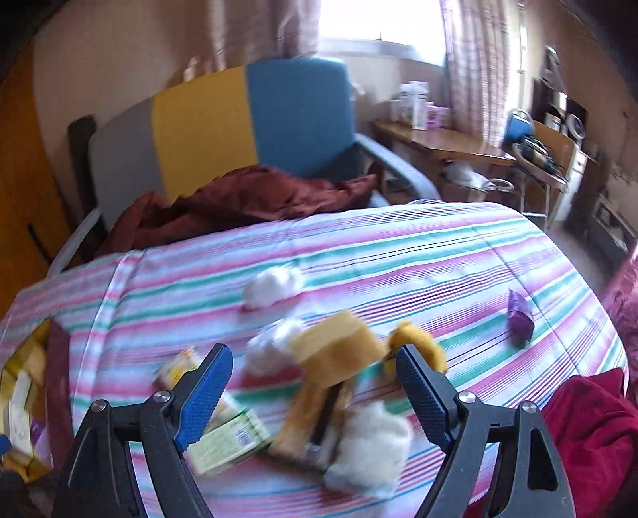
depth of the spot at (198, 106)
Answer: approximately 641mm
depth of the spot at (380, 133)
Answer: approximately 954mm
depth of the spot at (351, 277)
Answer: approximately 316mm
depth of the spot at (516, 286)
Answer: approximately 278mm
depth of the spot at (145, 283)
Answer: approximately 331mm
depth of the spot at (180, 104)
Answer: approximately 623mm
